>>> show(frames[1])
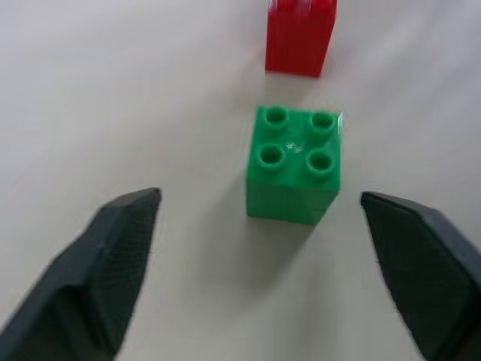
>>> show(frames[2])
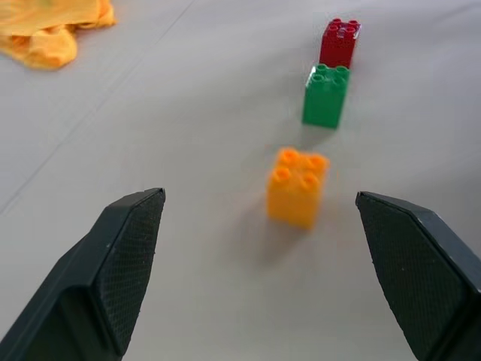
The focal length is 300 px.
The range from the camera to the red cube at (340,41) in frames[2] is 26 centimetres.
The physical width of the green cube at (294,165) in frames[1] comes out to 3 centimetres.
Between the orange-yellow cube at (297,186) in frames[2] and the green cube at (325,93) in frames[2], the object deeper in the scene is the green cube.
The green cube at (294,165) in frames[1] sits 11 centimetres from the camera.
